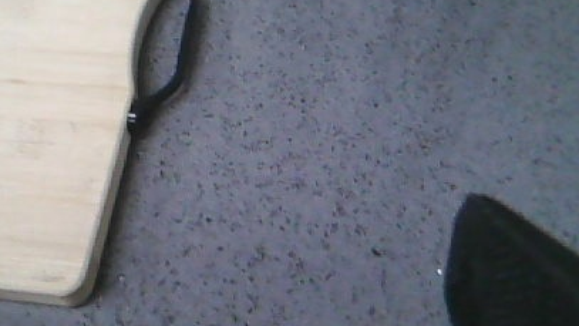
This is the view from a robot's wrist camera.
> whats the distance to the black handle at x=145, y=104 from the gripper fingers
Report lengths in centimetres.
About 22.1 cm
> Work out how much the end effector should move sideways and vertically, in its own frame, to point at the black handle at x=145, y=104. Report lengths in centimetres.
Left 3.4 cm; down 6.7 cm
